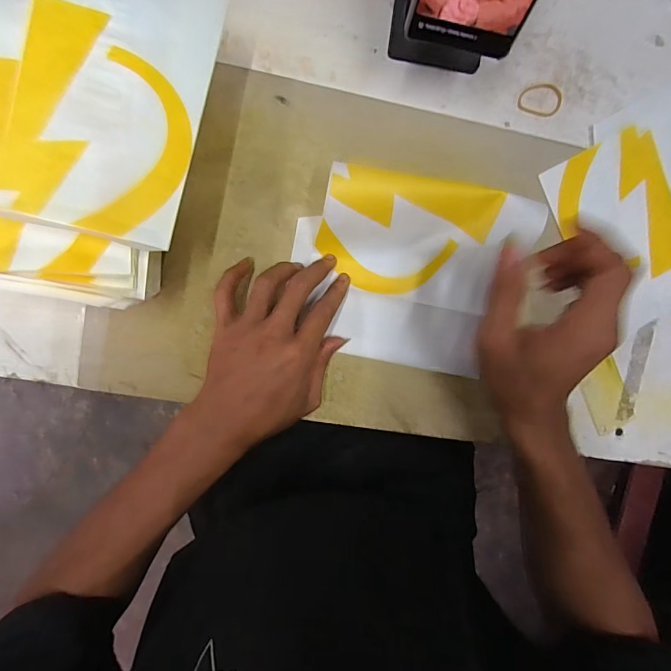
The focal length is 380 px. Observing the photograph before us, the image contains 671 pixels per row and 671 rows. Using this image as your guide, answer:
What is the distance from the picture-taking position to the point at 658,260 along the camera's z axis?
1.187 feet

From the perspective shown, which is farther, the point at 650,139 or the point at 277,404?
the point at 650,139

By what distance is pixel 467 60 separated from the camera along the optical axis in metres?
0.321

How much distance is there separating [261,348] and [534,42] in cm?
34.9

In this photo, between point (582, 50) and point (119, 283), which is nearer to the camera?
point (119, 283)

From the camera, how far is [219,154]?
1.021ft

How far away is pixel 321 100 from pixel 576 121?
0.752 ft

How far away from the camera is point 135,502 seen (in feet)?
0.950

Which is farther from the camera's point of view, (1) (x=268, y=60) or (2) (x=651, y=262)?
(2) (x=651, y=262)

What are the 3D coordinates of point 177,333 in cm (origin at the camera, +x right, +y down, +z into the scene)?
(-13.5, -0.1, 32.7)

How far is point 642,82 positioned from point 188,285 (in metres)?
0.445

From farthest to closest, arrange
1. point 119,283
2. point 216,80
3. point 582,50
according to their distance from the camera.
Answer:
point 582,50 > point 216,80 > point 119,283

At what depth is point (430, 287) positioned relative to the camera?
0.336 meters

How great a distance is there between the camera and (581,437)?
37.8 cm

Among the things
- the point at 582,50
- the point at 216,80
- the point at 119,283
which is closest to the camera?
the point at 119,283

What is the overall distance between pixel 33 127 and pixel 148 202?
0.085m

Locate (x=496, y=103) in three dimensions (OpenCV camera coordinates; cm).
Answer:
(14.0, -20.2, 33.2)

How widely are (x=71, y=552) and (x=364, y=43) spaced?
46.6cm

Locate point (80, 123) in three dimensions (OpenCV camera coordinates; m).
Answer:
(-0.164, -0.136, 0.245)

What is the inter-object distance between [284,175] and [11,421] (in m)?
1.103

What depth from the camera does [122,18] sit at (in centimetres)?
24.5

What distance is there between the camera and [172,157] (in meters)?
0.250

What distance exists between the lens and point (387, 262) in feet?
1.099
